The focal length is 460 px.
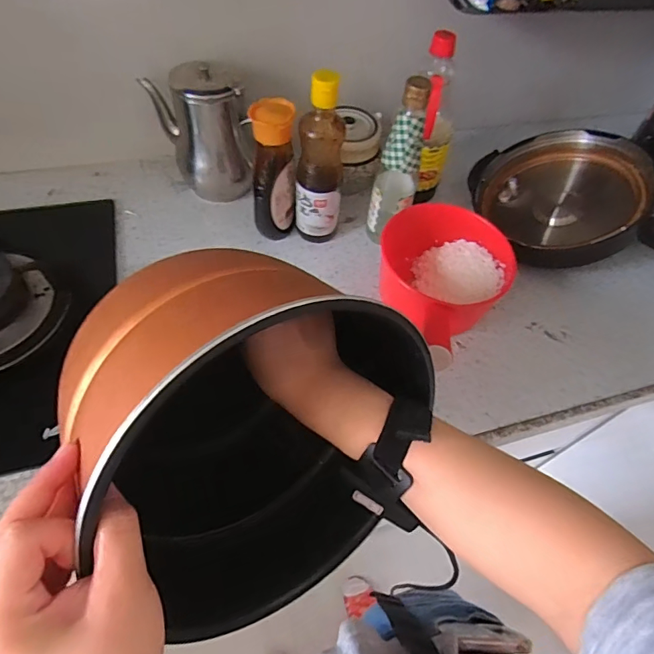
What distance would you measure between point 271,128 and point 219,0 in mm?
406

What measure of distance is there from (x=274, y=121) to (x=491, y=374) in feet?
1.41

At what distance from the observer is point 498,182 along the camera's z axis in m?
0.78

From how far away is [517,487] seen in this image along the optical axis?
264 millimetres

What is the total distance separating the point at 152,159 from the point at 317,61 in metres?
0.34

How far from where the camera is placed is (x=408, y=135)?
0.58 m

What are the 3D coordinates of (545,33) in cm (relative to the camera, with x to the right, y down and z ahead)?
(49.7, -66.7, 100.1)

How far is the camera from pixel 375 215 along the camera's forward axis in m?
0.69

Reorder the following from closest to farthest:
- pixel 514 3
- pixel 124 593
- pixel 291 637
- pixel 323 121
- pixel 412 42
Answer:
1. pixel 124 593
2. pixel 323 121
3. pixel 514 3
4. pixel 412 42
5. pixel 291 637

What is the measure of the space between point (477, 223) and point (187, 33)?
0.61 m

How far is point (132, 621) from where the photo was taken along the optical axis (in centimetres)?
21.3

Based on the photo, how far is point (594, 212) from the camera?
70.1 centimetres

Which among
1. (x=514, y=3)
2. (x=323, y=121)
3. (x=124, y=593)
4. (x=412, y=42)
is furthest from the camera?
(x=412, y=42)

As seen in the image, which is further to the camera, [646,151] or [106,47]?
[106,47]

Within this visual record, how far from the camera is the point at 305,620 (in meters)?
1.15

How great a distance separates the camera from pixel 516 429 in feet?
1.89

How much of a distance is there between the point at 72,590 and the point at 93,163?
2.458 ft

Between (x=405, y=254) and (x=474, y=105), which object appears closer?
(x=405, y=254)

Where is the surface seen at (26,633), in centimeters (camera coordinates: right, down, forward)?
(-12.0, 12.2, 19.6)

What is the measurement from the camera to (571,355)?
644 mm

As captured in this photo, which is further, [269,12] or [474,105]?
[474,105]

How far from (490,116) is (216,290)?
1.16 meters

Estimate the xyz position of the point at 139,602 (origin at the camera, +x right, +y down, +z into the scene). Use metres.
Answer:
(-0.084, 0.125, 0.219)
